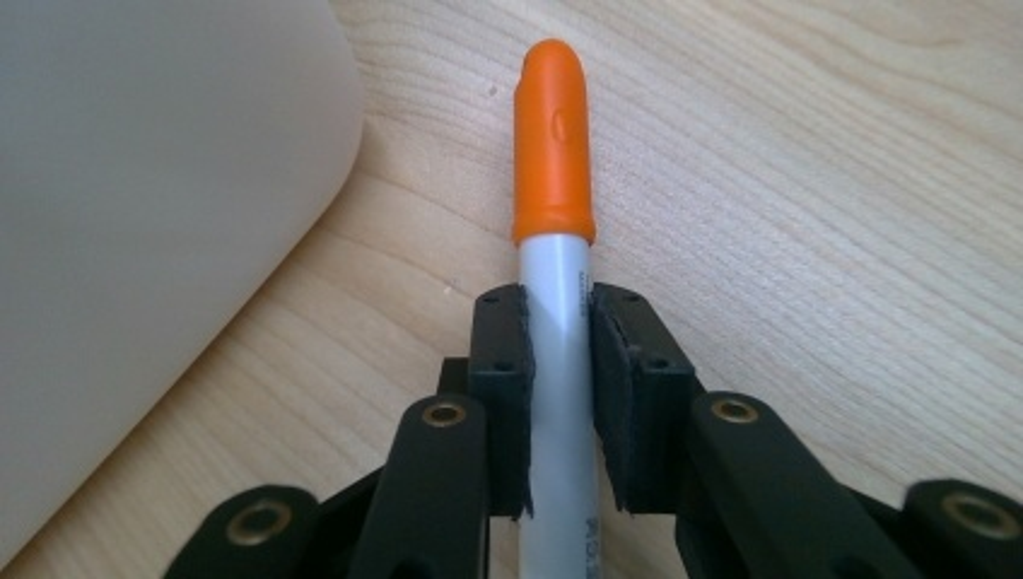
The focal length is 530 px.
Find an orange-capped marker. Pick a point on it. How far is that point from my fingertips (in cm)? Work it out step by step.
Where the fingertips would meet: pixel (552, 320), depth ≈ 11.2 cm
Orange-capped marker: pixel (551, 126), depth ≈ 9.6 cm
Ahead = object depth − fingertip depth = 9.6 − 11.2 = -1.6 cm
Right of the fingertips ≈ -0.1 cm
Down from the fingertips ≈ -3.6 cm
Straight-line distance = √(ahead² + right² + down²) = √((-1.6)² + (-0.1)² + (-3.6)²) = 3.9 cm
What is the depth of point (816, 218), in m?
0.117
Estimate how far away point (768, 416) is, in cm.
6.6
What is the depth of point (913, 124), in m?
0.121
